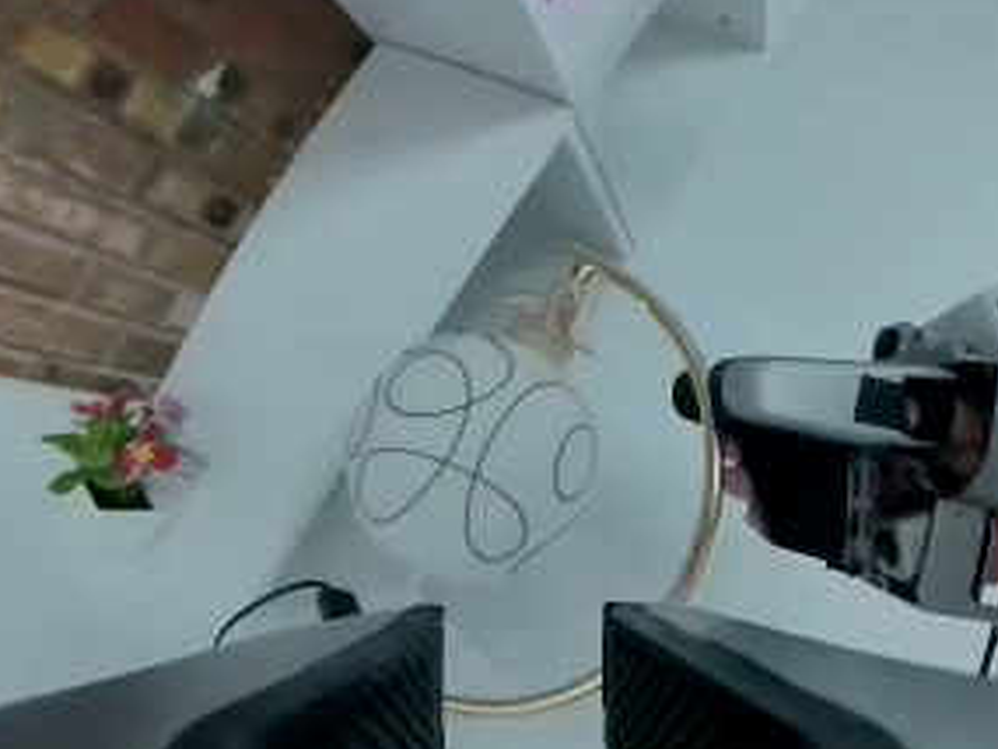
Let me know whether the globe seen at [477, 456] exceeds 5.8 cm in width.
Yes
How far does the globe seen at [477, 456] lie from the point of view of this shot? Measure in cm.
It's about 22.1 cm away.
